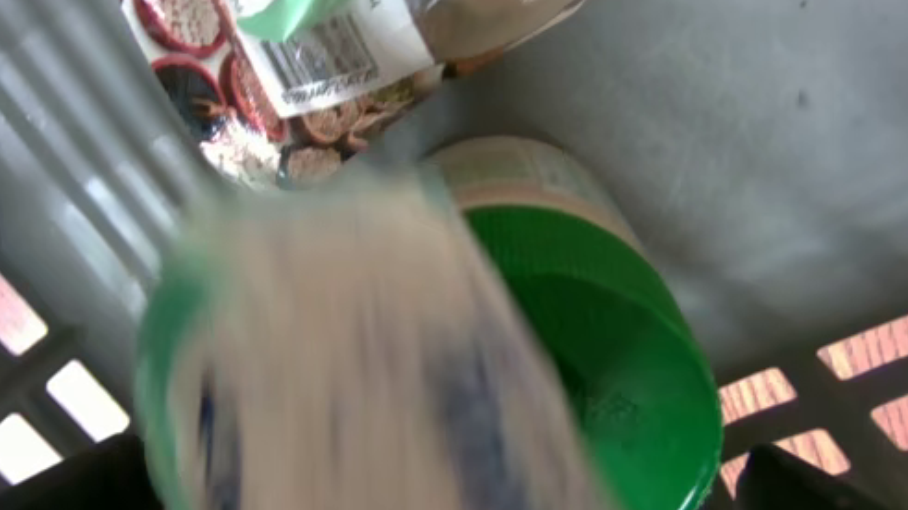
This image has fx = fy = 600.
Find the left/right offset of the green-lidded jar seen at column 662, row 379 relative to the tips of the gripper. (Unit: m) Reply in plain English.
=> The side-to-side move that centers the gripper on the green-lidded jar seen at column 662, row 379 is 0.033 meters right.
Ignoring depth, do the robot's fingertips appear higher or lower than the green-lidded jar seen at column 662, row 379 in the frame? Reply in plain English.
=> In the frame, the robot's fingertips appear lower than the green-lidded jar seen at column 662, row 379.
